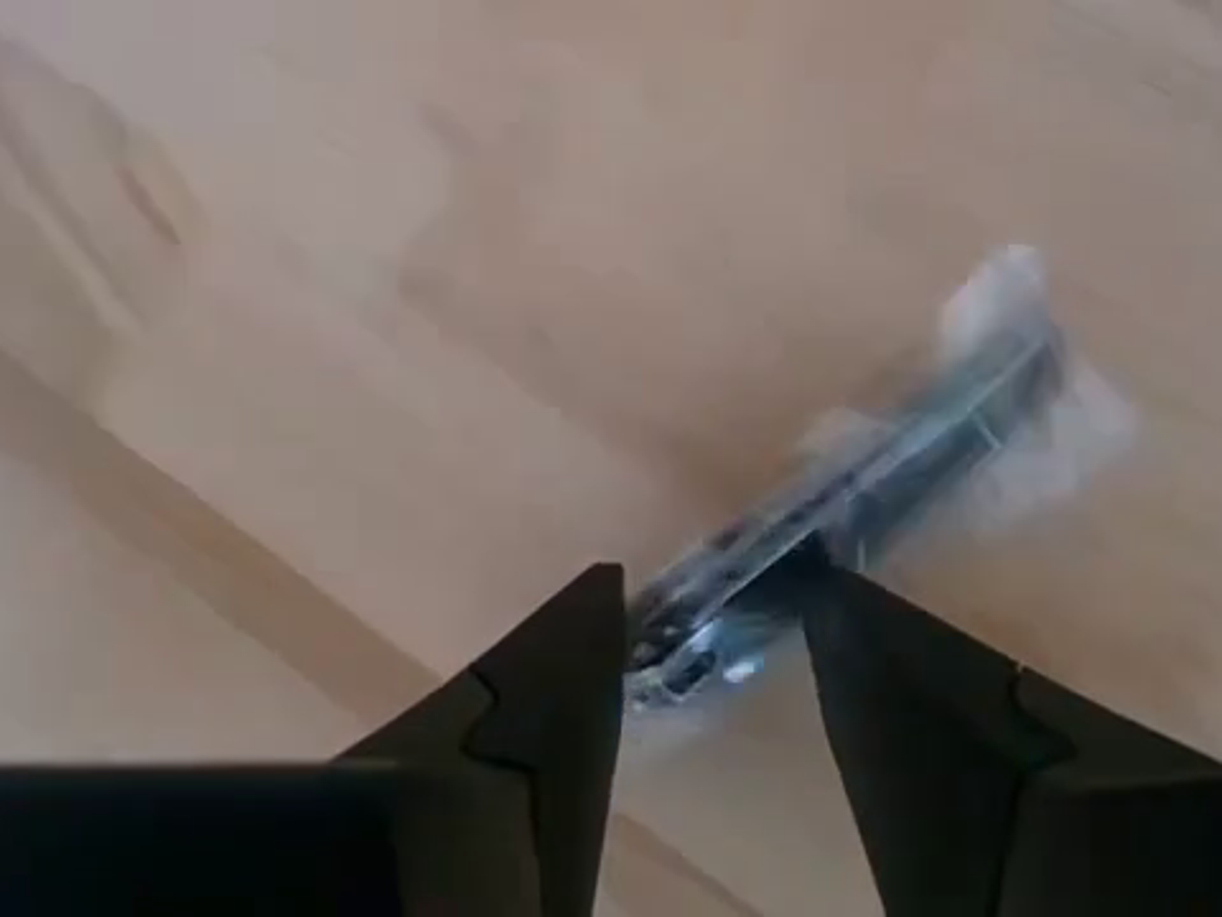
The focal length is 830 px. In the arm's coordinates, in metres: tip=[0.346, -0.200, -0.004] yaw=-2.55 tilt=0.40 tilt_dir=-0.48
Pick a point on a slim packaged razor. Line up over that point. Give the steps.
Slim packaged razor: at (846, 520)
Going straight down, the gripper lands at: (724, 610)
Offset right in the image ≈ 0.016 m
Offset up in the image ≈ 0.012 m
Image right, in the arm's axes = (cos(yaw), sin(yaw)) = (cos(-2.55), sin(-2.55)) = (-0.830, -0.558)
Image up, in the arm's axes = (-sin(yaw), cos(yaw)) = (0.558, -0.830)
Move = offset right × image right + offset up × image up = 0.016 × (-0.830, -0.558) + 0.012 × (0.558, -0.830) = (-0.007, -0.019) m
Goal = tip + move = (0.346, -0.200) + (-0.007, -0.019) = (0.339, -0.219) m
Length of the move = √((-0.007)² + (-0.019)²) = 0.02025 m
Lined up to begin with (within 0.02 m)? 0.02025 ≥ 0.02, so no
